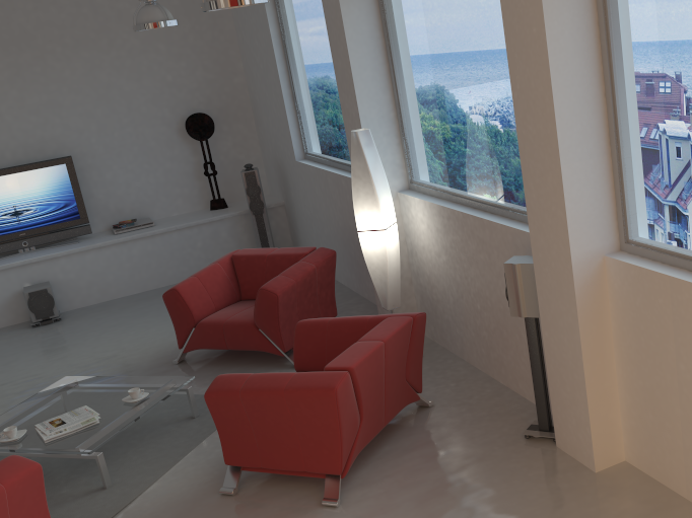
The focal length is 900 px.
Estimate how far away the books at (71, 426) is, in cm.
586.9
